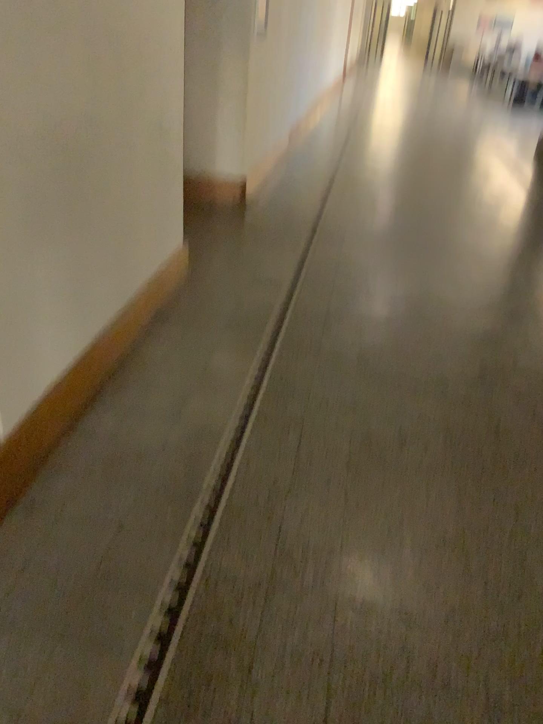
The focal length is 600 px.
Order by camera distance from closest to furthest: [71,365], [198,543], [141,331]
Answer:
[198,543] < [71,365] < [141,331]

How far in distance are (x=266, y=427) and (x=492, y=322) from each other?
5.48 feet

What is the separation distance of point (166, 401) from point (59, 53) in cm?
131

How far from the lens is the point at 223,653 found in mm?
1555

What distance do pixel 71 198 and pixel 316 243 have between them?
2.30 meters

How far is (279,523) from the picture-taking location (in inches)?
77.3

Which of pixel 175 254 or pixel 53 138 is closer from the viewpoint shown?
pixel 53 138

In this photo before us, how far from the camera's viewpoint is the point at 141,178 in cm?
276

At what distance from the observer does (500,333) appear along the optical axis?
129 inches

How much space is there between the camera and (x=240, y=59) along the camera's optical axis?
4547 mm

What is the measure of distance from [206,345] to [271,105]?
283cm

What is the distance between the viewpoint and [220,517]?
6.45 feet

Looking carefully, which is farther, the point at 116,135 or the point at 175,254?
the point at 175,254

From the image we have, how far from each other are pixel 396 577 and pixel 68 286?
1.48 metres

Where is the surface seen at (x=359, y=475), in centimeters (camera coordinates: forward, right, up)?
(220, 33, -44)

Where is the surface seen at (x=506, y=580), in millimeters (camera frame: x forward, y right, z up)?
(1832, 720, -689)

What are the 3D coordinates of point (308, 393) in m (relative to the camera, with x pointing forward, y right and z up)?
(2.64, 0.17, -0.17)

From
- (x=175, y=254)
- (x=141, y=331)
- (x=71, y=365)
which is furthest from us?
(x=175, y=254)

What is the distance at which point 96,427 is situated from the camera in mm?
2312

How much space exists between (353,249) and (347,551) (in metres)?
2.59

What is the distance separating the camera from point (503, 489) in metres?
2.19

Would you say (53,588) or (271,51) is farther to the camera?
(271,51)

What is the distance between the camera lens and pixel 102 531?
1868 mm
